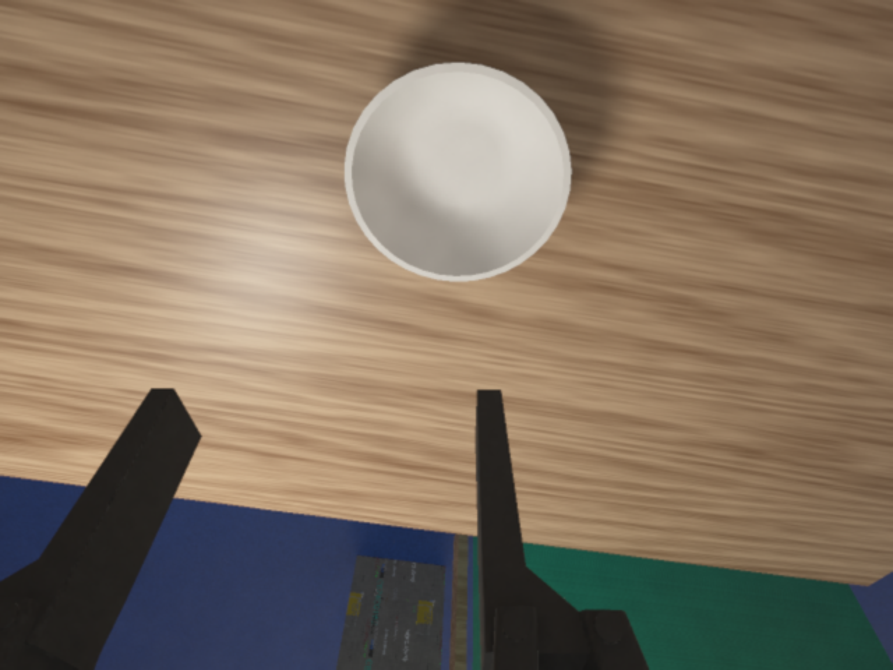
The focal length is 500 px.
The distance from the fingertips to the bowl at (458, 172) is 14.2 centimetres.
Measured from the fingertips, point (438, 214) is 14.1 centimetres away.
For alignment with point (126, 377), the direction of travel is left.
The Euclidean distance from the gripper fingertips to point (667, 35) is 19.1 centimetres.
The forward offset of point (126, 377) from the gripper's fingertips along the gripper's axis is 14.2 centimetres.
